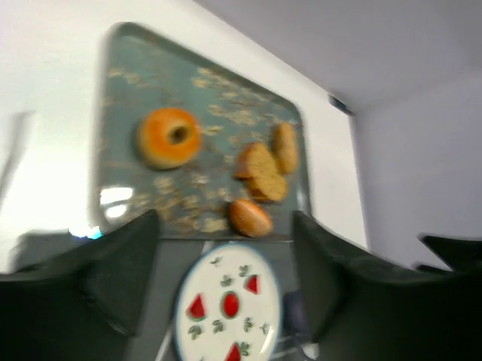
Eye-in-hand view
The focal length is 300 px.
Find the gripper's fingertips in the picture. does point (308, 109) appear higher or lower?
In the picture, point (308, 109) appears higher than the gripper's fingertips.
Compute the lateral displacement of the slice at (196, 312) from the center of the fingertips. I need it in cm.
Close to 4.8 centimeters to the left.
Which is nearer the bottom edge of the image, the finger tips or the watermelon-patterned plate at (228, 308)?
The watermelon-patterned plate at (228, 308) is closer to the bottom edge than the finger tips.
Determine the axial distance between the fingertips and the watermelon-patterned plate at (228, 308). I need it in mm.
Roughly 54 millimeters ahead of the tips.
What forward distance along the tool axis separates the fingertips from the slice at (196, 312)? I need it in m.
Looks like 0.038 meters.
